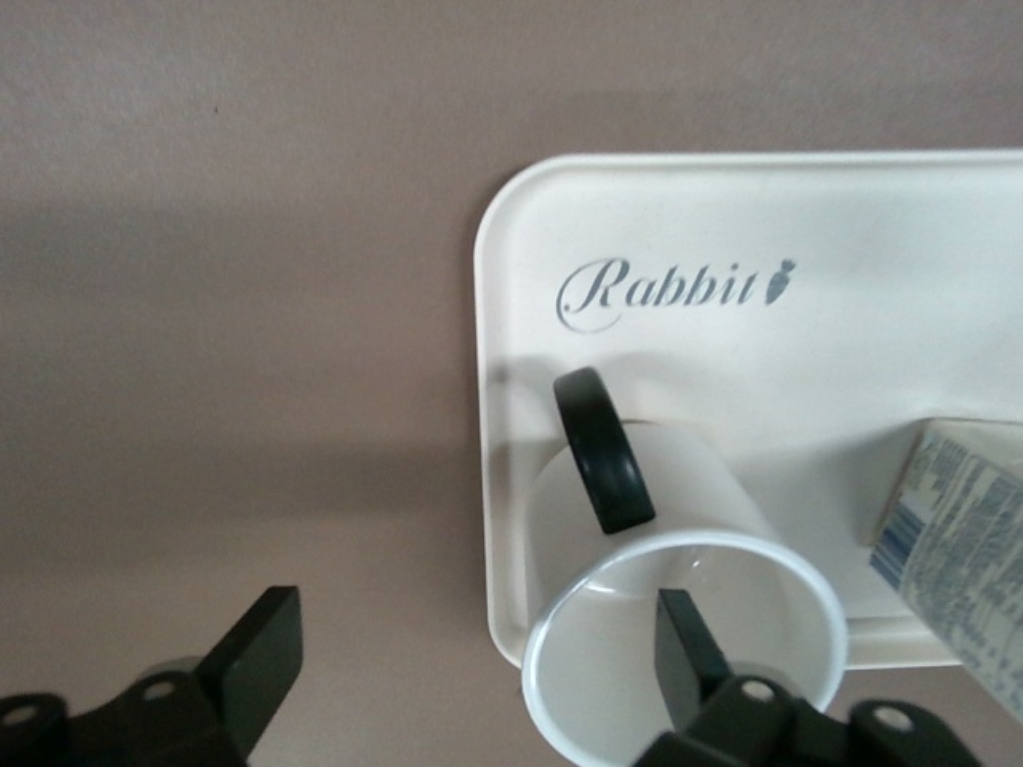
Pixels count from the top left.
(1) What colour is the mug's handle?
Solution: Black
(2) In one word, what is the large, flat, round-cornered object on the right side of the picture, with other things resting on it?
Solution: Tray
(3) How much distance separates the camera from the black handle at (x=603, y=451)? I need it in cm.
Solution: About 17.1 cm.
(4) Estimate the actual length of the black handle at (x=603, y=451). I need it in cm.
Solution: About 4.9 cm.
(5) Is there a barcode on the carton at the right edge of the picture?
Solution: Yes, there is
